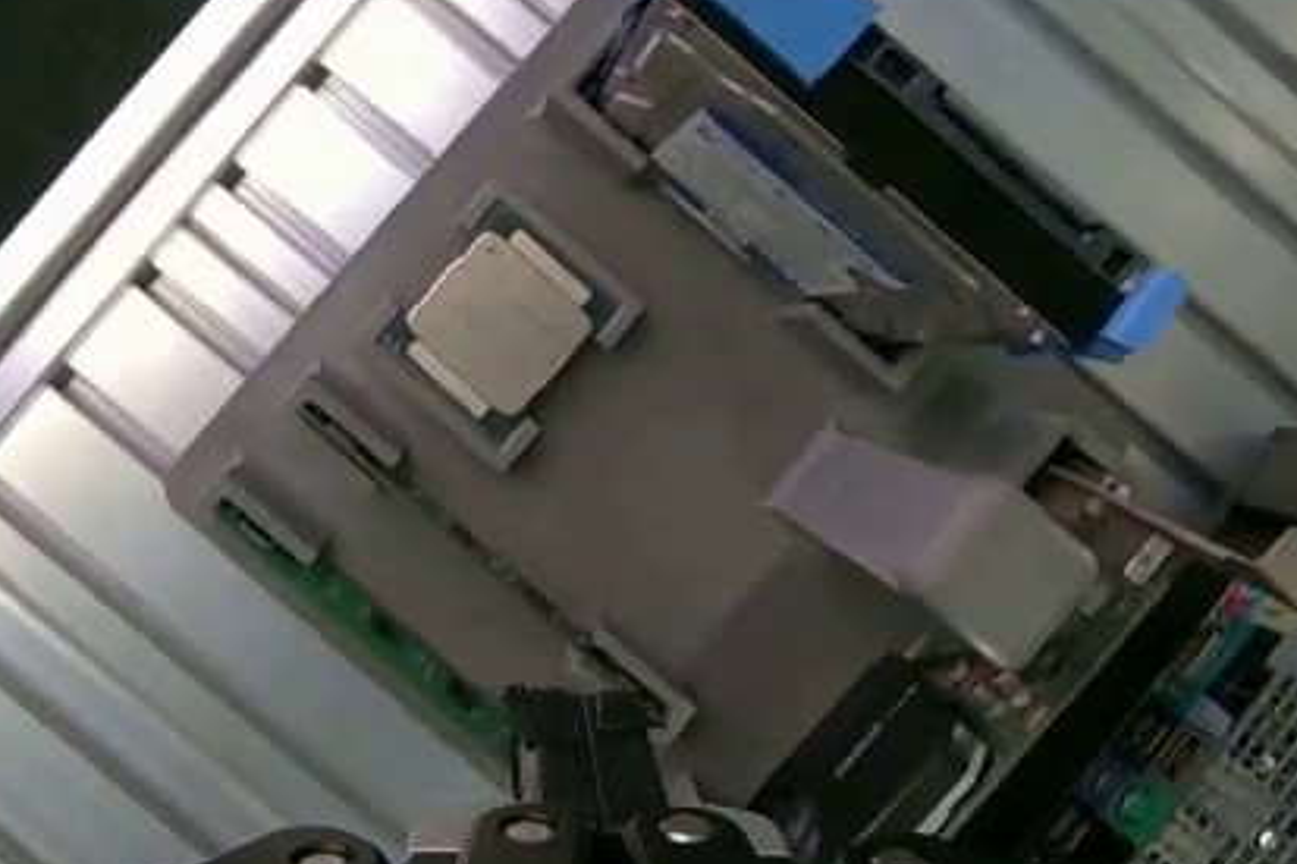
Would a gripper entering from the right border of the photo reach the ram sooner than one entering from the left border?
No
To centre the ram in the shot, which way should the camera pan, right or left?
Left
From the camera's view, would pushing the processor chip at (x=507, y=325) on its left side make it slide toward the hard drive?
Yes
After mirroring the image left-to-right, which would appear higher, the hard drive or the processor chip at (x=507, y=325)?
The hard drive
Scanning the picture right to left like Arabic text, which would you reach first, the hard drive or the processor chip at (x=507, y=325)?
The hard drive
